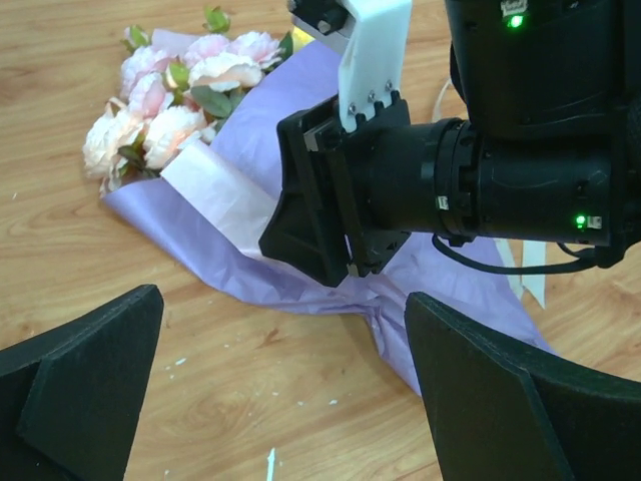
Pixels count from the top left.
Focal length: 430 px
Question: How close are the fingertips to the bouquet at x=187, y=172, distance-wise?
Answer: 21.2 centimeters

